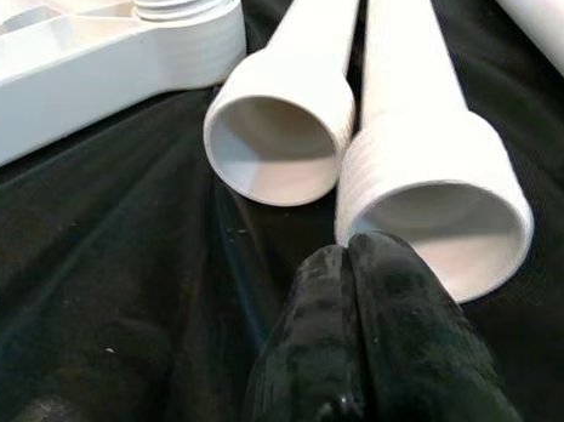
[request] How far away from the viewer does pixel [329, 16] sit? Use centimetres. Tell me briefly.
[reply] Judging by eye, pixel [329, 16] is 21.3 centimeters from the camera.
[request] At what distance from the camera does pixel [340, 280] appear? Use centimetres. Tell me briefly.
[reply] Pixel [340, 280] appears at a camera distance of 7.6 centimeters.
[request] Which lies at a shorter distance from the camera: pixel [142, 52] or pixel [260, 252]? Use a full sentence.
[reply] Looking at pixel [142, 52] and pixel [260, 252], the camera sits closer to pixel [260, 252].
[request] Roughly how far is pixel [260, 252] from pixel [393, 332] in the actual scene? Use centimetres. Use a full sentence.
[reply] Measured point to point, pixel [260, 252] and pixel [393, 332] are 9.5 centimeters apart.
